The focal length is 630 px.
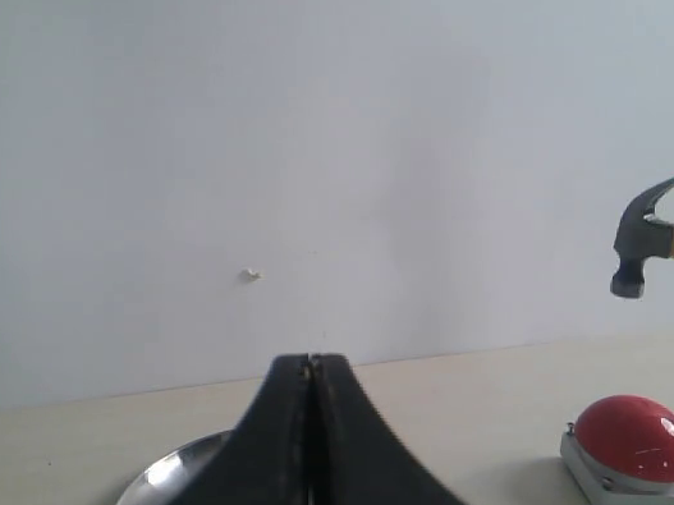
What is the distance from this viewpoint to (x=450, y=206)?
74.8cm

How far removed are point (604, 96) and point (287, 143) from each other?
1.295ft

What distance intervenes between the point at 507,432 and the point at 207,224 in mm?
365

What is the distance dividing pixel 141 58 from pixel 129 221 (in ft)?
0.531

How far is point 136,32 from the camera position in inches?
22.97

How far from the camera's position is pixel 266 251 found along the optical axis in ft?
2.262

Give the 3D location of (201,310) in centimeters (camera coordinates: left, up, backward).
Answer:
(14.8, -6.3, -68.4)

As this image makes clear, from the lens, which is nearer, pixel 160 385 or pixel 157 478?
pixel 157 478

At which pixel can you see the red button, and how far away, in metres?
[634, 440], 0.517 metres

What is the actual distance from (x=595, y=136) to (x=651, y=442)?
402mm

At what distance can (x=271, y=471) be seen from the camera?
77 millimetres

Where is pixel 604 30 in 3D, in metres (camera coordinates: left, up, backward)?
(-0.310, 0.259, -0.746)

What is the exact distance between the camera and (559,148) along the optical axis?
77.3 centimetres

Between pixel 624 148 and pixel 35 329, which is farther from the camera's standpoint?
pixel 624 148

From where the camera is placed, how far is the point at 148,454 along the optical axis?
57.1 centimetres

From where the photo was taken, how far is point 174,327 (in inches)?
26.73

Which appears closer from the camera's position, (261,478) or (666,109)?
(261,478)

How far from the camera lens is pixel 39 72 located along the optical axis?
567mm
